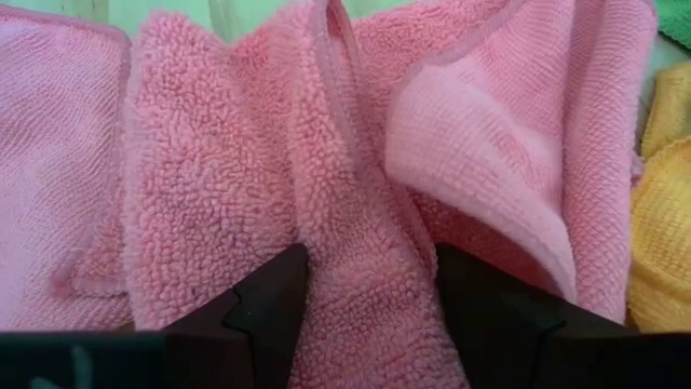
Determine whether a 3 cm forward translation of the gripper moves the fingertips beyond the point level with the towel seen at (63, 58). Answer yes or no.
Answer:
no
Keeping the gripper fixed, which way in the image must the towel seen at (63, 58) be moved to line up with it: left or right?
Answer:
right
Is the towel seen at (63, 58) to the left or right of the cloth seen at (661, 275) in the image?
Answer:
left
The towel seen at (63, 58) is the target. Does the cloth seen at (661, 275) need to go farther from the camera or closer to it to reach it? Answer with one word.
Answer:
farther
